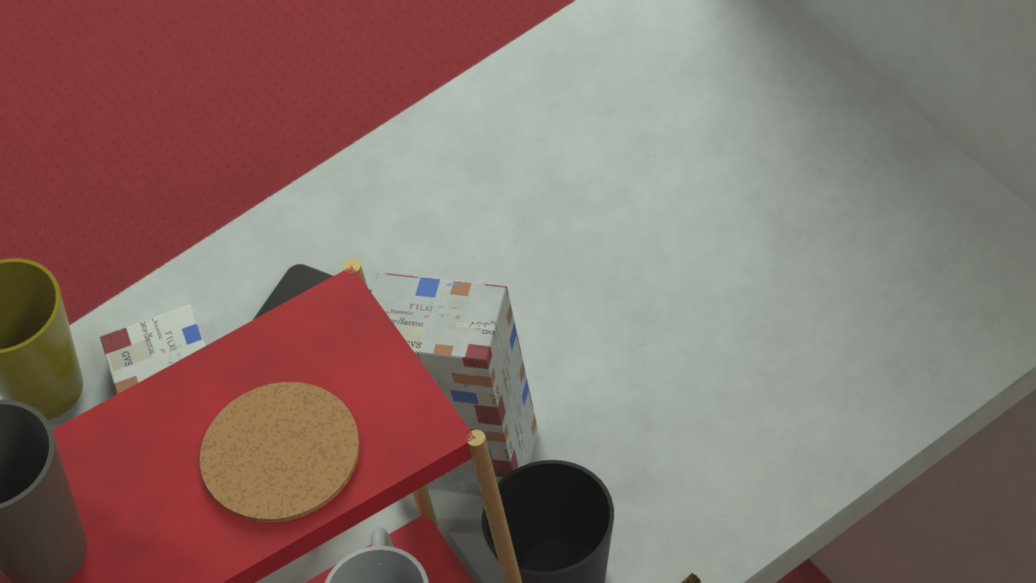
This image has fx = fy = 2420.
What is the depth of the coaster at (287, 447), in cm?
142.8
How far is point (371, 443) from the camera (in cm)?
142.8
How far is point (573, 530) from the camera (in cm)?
173.1
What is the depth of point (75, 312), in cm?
312.7
